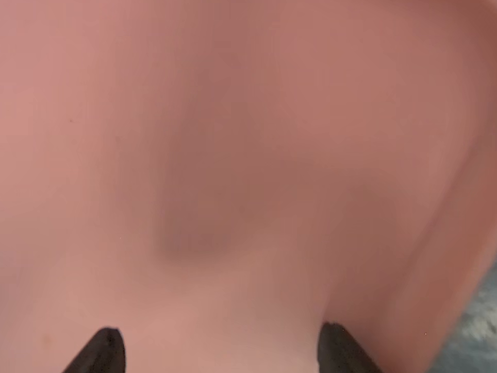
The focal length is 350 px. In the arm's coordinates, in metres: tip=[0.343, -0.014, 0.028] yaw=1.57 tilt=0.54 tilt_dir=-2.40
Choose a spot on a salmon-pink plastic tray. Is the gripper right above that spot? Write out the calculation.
Salmon-pink plastic tray: at (177, 114)
Spot straight below the gripper: (234, 314)
Offset right in the picture ~ -0.019 m
Offset up in the picture ~ 0.058 m
Picture right, in the arm's axes = (cos(yaw), sin(yaw)) = (cos(1.57), sin(1.57)) = (0.001, 1.000)
Picture up, in the arm's axes = (-sin(yaw), cos(yaw)) = (-1.000, 0.001)
Move = offset right * picture right + offset up * picture up = -0.019 * (0.001, 1.000) + 0.058 * (-1.000, 0.001) = (-0.058, -0.019) m
New position = tip + move = (0.343, -0.014) + (-0.058, -0.019) = (0.285, -0.033) m
Distance to move = sqrt((-0.058)**2 + (-0.019)**2) = 0.061 m
Lined up (within 0.02 m)? 0.061 >= 0.02, so no
